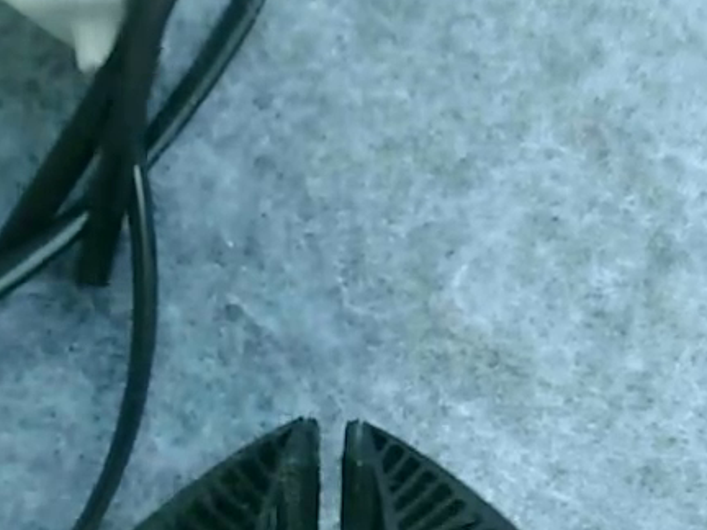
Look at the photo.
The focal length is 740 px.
1. Would you say the surface at (x=236, y=458) or the surface at (x=58, y=282) is farther from the camera?
The surface at (x=58, y=282).
2. What's the as-the-crow-flies distance from the surface at (x=13, y=90) to the surface at (x=236, y=458) in inches?
Around 2.9 inches.
3. From the camera, how far is the surface at (x=13, y=90) in inches?
Around 5.1 inches.
4. How far away does the surface at (x=627, y=321) sit from the point where this was shot in inches?
Around 5.4 inches.
5. what is distance of the surface at (x=81, y=139) to the camera
Report lengths in inches.
Around 5.0 inches.
6. For this image, determine the depth of the surface at (x=501, y=49). Report lengths in inches.
Around 5.4 inches.
